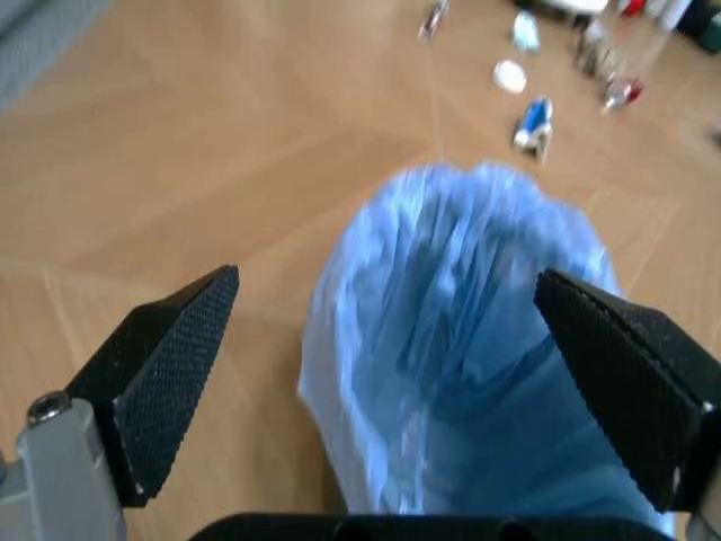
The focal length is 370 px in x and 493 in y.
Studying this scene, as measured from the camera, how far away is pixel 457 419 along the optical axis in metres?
0.455

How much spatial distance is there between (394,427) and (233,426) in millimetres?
199

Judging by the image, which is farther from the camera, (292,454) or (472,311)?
(292,454)

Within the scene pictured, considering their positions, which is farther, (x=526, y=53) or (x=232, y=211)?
(x=526, y=53)

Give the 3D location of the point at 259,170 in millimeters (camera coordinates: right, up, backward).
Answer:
(-182, 140, -673)

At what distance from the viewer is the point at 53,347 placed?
451 mm

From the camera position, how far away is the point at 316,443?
0.453 metres

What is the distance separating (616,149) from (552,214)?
2.797ft

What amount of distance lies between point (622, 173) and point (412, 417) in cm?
80.0

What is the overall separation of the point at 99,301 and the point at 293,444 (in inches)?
11.96

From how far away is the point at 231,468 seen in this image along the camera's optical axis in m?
0.421

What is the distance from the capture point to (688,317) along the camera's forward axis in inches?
27.24

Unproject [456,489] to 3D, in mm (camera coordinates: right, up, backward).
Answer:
(119, -197, -443)

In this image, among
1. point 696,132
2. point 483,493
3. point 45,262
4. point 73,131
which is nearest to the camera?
point 483,493

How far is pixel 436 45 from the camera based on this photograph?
106.4 cm

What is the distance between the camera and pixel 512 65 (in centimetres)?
104.4

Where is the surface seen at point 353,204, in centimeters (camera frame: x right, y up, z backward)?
(-1.0, 9.3, -67.2)

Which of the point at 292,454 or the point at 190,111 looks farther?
the point at 190,111

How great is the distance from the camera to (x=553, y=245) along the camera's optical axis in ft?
0.999

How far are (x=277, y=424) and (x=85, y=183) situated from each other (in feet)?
1.448

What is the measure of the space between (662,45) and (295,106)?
60.05 inches

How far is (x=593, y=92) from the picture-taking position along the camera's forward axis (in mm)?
1104

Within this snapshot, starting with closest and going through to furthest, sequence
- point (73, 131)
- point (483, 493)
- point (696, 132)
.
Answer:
point (483, 493) → point (73, 131) → point (696, 132)
